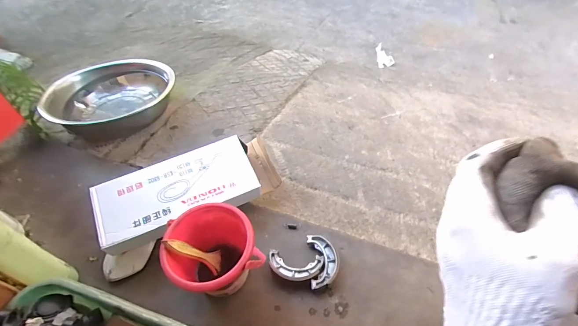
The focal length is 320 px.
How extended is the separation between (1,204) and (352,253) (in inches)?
33.25

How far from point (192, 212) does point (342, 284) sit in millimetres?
310

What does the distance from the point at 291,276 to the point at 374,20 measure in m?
1.599

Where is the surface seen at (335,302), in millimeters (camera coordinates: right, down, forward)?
(85, 255, 586)

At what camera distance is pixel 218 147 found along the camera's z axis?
0.715 meters

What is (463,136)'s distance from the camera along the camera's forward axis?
945 millimetres

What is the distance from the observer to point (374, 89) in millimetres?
1207

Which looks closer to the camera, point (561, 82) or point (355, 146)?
point (355, 146)

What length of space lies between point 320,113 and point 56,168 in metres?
0.769

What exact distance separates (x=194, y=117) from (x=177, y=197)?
0.391 m

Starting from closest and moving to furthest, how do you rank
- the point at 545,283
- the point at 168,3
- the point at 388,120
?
the point at 545,283
the point at 388,120
the point at 168,3

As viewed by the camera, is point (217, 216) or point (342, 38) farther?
point (342, 38)

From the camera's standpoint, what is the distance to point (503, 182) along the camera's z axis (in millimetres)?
230

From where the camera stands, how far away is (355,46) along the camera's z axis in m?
1.606

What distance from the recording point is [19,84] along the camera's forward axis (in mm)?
937

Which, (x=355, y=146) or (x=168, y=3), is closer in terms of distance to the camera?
(x=355, y=146)

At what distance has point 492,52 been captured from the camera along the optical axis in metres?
1.511

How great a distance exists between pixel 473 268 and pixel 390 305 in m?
0.428

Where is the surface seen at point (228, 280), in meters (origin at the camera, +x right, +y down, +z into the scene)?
(-0.094, 0.183, 0.500)

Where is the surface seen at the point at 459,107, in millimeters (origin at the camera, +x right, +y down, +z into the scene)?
(587, -191, 1107)

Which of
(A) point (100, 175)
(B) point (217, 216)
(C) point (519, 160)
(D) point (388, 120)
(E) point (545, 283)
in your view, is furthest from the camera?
(D) point (388, 120)

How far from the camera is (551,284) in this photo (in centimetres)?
18.1

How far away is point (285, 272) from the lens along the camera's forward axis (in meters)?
0.618
